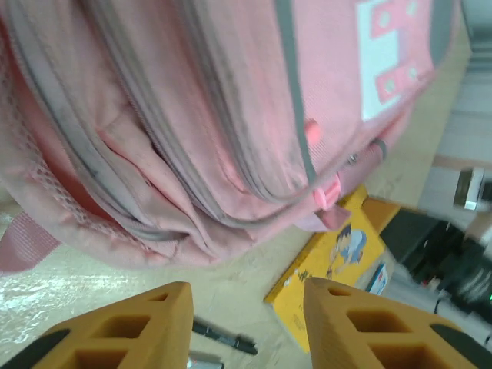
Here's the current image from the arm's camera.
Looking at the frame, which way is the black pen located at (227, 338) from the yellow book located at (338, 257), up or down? Down.
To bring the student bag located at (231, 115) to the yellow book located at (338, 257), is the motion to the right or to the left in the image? Right.
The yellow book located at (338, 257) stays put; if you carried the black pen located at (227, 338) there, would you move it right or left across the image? Right.
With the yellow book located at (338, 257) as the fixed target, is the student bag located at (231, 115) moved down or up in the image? Down.
